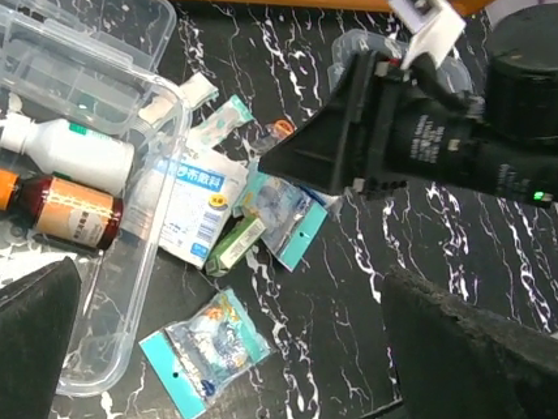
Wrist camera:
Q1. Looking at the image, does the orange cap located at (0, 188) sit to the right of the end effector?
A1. No

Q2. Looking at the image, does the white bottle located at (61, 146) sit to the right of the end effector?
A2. No

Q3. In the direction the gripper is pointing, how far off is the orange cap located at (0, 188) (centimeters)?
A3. Approximately 16.6 cm

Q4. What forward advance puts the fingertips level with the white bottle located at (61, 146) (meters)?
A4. Approximately 0.206 m

